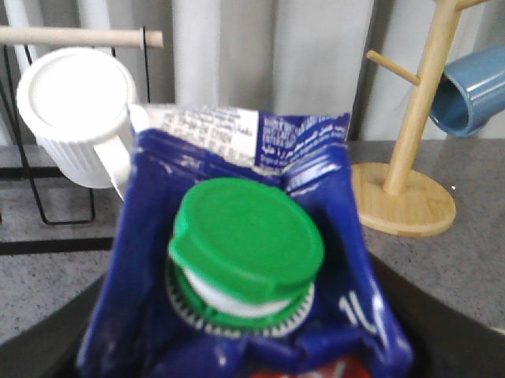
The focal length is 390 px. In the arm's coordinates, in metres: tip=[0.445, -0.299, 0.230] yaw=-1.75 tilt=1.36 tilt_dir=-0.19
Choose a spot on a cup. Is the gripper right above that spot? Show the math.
Cup: at (76, 90)
Going straight down, the gripper lands at: (251, 283)
Error right in the picture ≈ -0.117 m
Error up in the picture ≈ 0.176 m
Picture right, in the arm's axes = (cos(yaw), sin(yaw)) = (cos(-1.75), sin(-1.75)) = (-0.178, -0.984)
Picture up, in the arm's axes = (-sin(yaw), cos(yaw)) = (0.984, -0.178)
Move = error right × picture right + error up × picture up = -0.117 × (-0.178, -0.984) + 0.176 × (0.984, -0.178) = (0.194, 0.084) m
Target = tip + move = (0.445, -0.299) + (0.194, 0.084) = (0.639, -0.215) m
Distance to move = √(0.194² + 0.084²) = 0.211 m
Lined up (within 0.02 m)? 0.211 ≥ 0.02, so no
